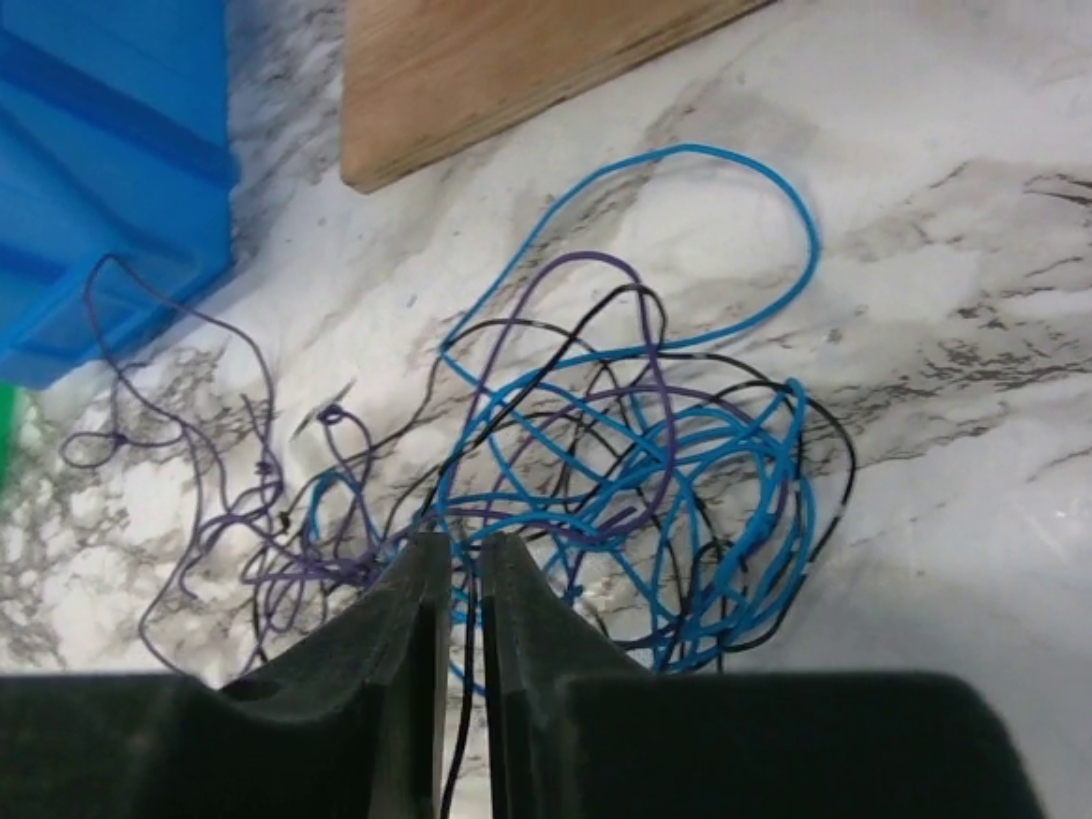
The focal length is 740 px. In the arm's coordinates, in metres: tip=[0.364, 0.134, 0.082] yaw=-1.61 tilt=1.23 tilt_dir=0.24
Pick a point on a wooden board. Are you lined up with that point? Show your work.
Wooden board: pixel (441, 74)
Spot straight below the gripper: (618, 574)
Error right in the image ~ -0.048 m
Error up in the image ~ 0.175 m
Image right, in the arm's axes = (cos(yaw), sin(yaw)) = (cos(-1.61), sin(-1.61)) = (-0.039, -0.999)
Image up, in the arm's axes = (-sin(yaw), cos(yaw)) = (0.999, -0.039)
Move = error right * image right + error up * image up = -0.048 * (-0.039, -0.999) + 0.175 * (0.999, -0.039) = (0.177, 0.041) m
New position = tip + move = (0.364, 0.134) + (0.177, 0.041) = (0.541, 0.175) m
Distance to move = sqrt(0.177**2 + 0.041**2) = 0.182 m
Lined up (within 0.02 m)? 0.182 >= 0.02, so no
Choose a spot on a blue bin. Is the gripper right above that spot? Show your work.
Blue bin: pixel (62, 122)
Spot straight below the gripper: (618, 574)
Error right in the image ~ -0.182 m
Error up in the image ~ 0.179 m
Image right, in the arm's axes = (cos(yaw), sin(yaw)) = (cos(-1.61), sin(-1.61)) = (-0.039, -0.999)
Image up, in the arm's axes = (-sin(yaw), cos(yaw)) = (0.999, -0.039)
Move = error right * image right + error up * image up = -0.182 * (-0.039, -0.999) + 0.179 * (0.999, -0.039) = (0.186, 0.175) m
New position = tip + move = (0.364, 0.134) + (0.186, 0.175) = (0.550, 0.309) m
Distance to move = sqrt(0.186**2 + 0.175**2) = 0.255 m
Lined up (within 0.02 m)? 0.255 >= 0.02, so no
